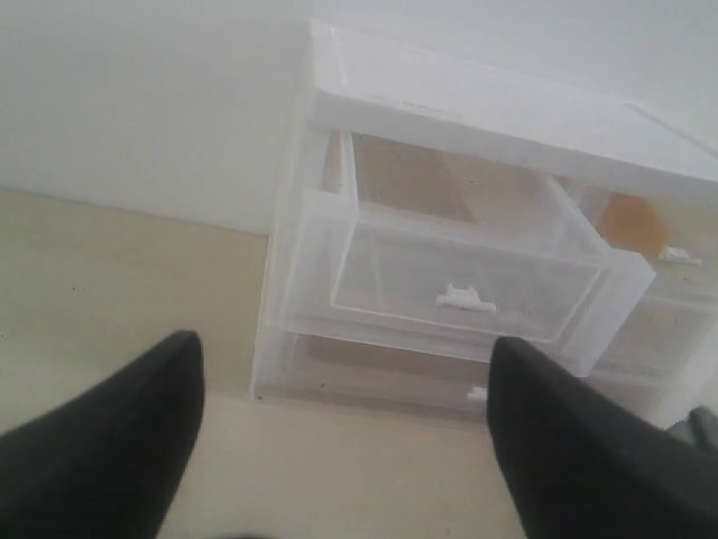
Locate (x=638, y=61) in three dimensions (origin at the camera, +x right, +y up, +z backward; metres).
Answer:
(0.277, 0.181, -0.549)

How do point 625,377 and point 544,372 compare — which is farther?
point 625,377

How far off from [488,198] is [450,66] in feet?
0.57

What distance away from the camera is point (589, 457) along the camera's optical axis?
0.256 feet

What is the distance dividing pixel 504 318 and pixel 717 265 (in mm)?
150

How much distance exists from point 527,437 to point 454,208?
277 mm

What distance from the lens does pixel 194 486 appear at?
0.34 m

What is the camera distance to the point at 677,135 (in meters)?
0.47

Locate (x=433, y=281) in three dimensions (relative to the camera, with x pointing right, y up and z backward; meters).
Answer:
(0.052, -0.025, -0.377)

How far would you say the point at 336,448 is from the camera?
38.8cm

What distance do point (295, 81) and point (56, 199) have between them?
0.29 meters

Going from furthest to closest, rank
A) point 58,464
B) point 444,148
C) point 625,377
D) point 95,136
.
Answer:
point 95,136, point 625,377, point 444,148, point 58,464

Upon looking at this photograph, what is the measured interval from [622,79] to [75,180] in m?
0.57

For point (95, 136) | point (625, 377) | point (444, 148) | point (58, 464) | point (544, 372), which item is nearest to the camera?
point (58, 464)

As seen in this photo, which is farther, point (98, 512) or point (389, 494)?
point (389, 494)

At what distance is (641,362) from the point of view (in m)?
0.43

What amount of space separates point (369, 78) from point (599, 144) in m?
0.15

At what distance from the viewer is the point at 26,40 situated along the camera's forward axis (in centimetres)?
51.1

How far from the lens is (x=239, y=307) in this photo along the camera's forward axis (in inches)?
19.86

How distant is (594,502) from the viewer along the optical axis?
7.7cm

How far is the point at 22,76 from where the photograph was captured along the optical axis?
0.53m

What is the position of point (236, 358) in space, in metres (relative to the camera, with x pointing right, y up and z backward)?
(-0.097, -0.091, -0.444)

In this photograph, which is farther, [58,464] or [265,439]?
[265,439]
